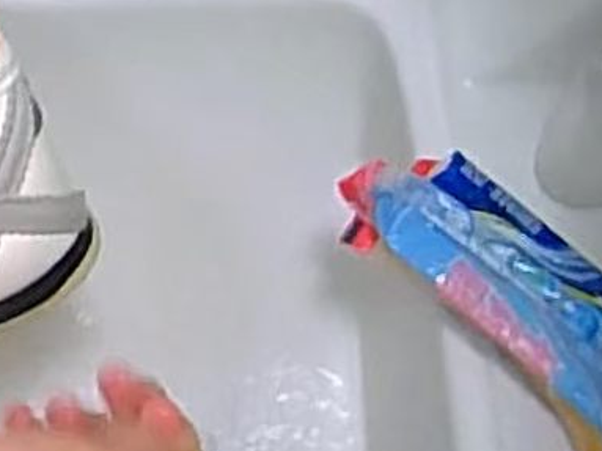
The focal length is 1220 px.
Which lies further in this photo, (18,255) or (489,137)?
(489,137)

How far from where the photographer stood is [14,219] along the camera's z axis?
336 mm

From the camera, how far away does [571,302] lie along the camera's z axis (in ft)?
1.36

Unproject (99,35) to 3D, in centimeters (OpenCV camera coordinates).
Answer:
(-8.3, -7.9, 50.6)

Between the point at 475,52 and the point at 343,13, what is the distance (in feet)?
0.19

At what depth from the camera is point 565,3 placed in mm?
479

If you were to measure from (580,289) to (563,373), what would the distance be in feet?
0.10

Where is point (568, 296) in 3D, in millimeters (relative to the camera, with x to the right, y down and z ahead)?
(92, 24, 416)

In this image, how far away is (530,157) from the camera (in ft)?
1.58

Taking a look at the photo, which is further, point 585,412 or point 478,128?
point 478,128

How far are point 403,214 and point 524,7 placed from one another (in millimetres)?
118

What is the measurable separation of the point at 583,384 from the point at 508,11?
164mm

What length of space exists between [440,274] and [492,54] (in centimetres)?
11.4

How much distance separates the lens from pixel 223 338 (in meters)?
0.56

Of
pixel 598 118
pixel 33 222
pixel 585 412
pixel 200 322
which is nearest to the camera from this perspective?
pixel 33 222

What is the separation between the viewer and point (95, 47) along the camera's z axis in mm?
508

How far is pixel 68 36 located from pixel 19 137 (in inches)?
7.09

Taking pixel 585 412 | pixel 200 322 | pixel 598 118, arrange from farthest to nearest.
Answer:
1. pixel 200 322
2. pixel 598 118
3. pixel 585 412

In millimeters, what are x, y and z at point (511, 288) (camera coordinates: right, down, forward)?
(73, 22, 417)

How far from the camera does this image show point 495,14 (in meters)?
0.50

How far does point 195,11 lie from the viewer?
50.8cm

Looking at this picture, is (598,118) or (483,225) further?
(598,118)

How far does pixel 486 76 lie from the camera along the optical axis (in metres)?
0.49
